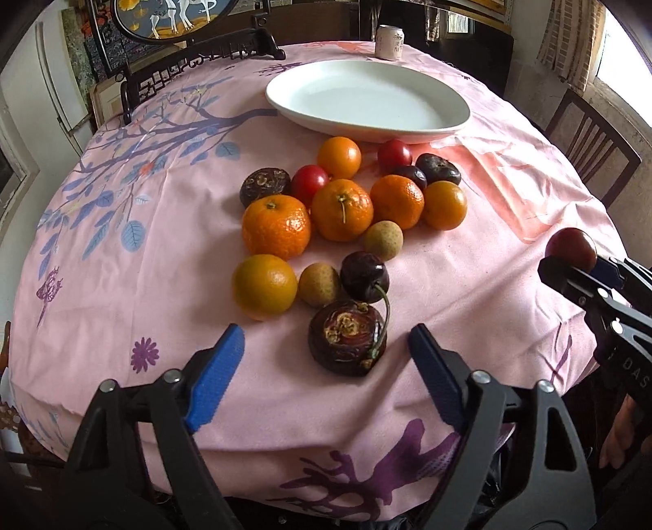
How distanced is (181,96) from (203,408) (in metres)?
0.516

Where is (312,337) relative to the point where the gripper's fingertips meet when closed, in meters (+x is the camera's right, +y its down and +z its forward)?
(-0.006, 0.004, -0.013)

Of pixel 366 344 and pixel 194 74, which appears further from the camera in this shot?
pixel 194 74

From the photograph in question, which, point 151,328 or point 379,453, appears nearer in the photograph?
point 379,453

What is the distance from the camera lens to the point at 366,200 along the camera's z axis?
0.494 ft

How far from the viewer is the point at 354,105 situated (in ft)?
0.879

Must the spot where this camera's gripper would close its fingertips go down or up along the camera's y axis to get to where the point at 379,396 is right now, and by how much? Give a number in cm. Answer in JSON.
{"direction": "down", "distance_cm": 3.6}

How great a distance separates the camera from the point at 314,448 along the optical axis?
3.71 inches

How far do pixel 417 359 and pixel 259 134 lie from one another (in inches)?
10.05

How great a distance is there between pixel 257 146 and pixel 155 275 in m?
0.159

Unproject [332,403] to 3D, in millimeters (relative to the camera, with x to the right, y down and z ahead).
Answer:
(3, 74, 112)

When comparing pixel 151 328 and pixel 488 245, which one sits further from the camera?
pixel 488 245

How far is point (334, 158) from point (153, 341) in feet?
0.604

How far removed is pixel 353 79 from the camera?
12.30 inches

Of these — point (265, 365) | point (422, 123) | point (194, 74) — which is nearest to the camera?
point (265, 365)

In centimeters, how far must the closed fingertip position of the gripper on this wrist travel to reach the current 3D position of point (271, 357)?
3.5

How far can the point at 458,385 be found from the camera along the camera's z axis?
6.6 centimetres

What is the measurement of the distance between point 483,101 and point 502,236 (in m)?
0.326

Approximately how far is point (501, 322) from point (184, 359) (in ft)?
0.645

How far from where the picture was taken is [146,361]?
12.0 cm

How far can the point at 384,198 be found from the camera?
0.157m

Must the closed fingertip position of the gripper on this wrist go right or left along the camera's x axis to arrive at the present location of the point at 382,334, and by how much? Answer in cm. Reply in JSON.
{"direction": "right", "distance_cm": 2.7}

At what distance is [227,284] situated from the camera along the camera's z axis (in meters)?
0.152

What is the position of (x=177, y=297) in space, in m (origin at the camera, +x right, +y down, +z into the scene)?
(-0.100, 0.026, 0.146)

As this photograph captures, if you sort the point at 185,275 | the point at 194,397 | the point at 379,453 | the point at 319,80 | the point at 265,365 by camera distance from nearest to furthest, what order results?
1. the point at 194,397
2. the point at 379,453
3. the point at 265,365
4. the point at 185,275
5. the point at 319,80

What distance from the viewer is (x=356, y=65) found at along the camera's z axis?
1.033ft

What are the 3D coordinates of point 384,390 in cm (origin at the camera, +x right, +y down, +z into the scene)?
(3.0, 6.8, 11.4)
